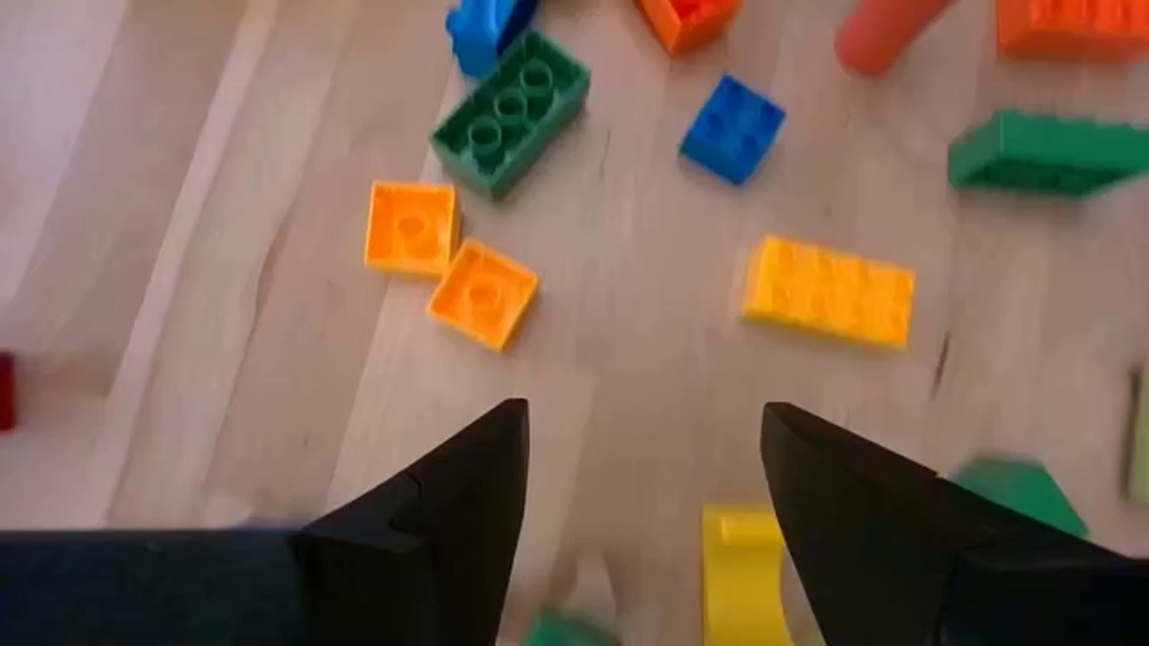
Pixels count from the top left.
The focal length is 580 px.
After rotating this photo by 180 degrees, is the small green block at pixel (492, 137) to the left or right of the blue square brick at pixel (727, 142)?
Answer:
Right
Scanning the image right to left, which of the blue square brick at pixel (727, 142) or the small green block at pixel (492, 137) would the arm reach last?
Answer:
The small green block
